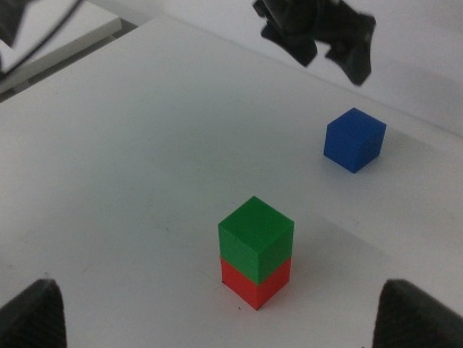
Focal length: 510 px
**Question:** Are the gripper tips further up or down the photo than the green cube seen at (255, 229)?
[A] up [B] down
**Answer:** B

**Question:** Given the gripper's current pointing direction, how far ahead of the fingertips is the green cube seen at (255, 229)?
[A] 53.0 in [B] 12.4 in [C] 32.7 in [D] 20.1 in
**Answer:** B

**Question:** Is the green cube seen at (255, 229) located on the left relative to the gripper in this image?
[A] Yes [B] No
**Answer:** B

